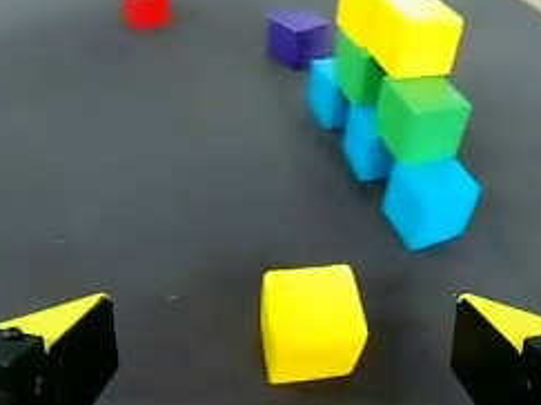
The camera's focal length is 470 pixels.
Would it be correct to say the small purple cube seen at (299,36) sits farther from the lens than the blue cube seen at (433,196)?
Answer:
Yes.
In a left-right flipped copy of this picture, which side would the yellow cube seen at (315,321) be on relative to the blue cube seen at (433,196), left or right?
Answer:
Right.
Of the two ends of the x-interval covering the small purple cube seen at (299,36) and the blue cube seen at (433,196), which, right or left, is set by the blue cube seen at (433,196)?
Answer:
Right.
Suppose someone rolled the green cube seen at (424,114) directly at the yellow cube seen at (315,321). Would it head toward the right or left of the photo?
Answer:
Left.
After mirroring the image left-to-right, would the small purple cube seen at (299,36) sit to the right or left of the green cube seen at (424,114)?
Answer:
Right.
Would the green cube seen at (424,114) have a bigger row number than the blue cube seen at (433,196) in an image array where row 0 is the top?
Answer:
No.
